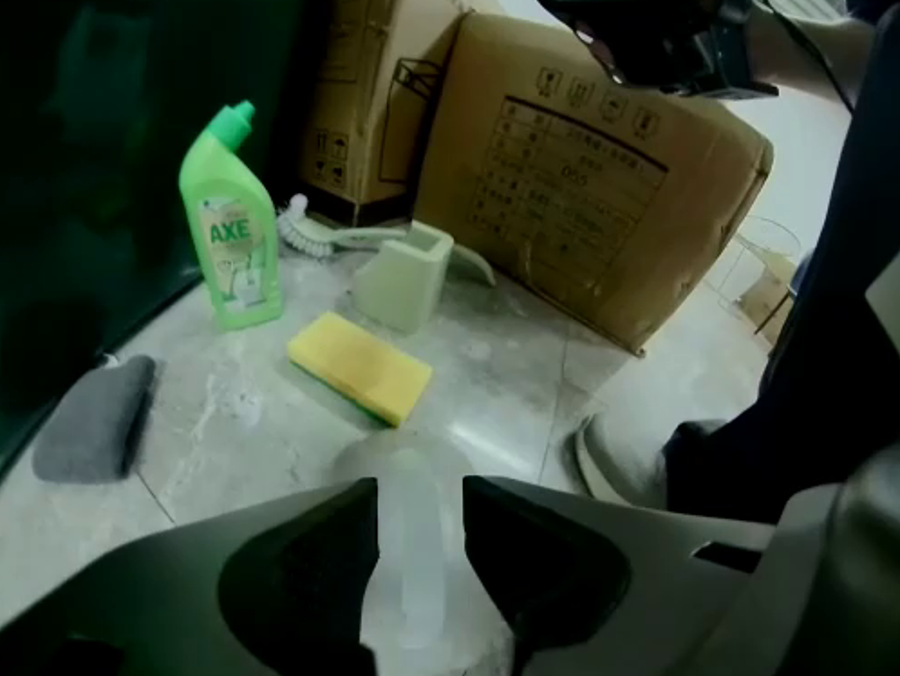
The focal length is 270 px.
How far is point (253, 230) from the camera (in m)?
0.231
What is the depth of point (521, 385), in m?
0.362
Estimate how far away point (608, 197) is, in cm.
36.4
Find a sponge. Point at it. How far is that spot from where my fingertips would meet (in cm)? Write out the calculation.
Where the fingertips would meet: at (436, 473), depth ≈ 11.0 cm
Sponge: at (335, 349), depth ≈ 28.5 cm
Forward = object depth - fingertip depth = 28.5 - 11.0 = 17.5 cm
Right of the fingertips ≈ -9.6 cm
Down from the fingertips ≈ -5.2 cm
Total distance = √(forward² + right² + down²) = √(17.5² + (-9.6)² + (-5.2)²) = 20.6 cm
